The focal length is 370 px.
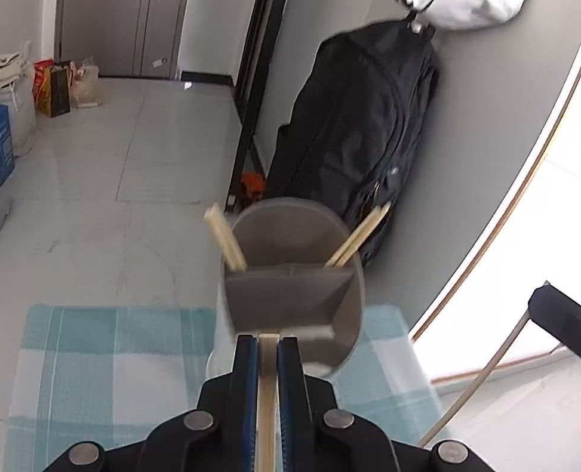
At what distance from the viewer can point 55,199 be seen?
1054 millimetres

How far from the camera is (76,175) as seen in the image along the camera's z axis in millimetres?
1178

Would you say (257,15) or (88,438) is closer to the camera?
(88,438)

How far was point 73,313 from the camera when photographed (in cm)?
33.4

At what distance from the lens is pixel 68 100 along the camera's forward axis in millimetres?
1521

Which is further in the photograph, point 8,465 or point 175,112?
point 175,112

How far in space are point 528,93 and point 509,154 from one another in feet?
0.258

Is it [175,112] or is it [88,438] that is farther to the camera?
[175,112]

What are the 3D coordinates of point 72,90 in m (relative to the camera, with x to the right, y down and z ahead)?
(-1.090, -0.762, 1.532)

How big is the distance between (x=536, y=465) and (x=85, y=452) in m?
1.313

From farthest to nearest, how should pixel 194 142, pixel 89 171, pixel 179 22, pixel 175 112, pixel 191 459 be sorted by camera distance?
pixel 179 22
pixel 175 112
pixel 194 142
pixel 89 171
pixel 191 459

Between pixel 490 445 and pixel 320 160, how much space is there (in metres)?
0.966

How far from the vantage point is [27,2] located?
132.4cm

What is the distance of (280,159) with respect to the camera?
67.7cm

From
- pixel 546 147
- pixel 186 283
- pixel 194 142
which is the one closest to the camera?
pixel 546 147

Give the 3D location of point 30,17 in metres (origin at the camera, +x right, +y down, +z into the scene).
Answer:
(-1.436, -1.290, 1.419)

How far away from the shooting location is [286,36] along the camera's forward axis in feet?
3.958

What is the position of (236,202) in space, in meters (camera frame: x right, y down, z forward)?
(-0.178, -0.111, 1.200)

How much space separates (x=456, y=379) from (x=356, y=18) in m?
0.882

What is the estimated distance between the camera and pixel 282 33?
1250 mm

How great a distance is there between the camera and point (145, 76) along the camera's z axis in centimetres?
216.1

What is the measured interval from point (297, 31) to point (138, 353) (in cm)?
113.5

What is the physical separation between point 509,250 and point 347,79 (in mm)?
331
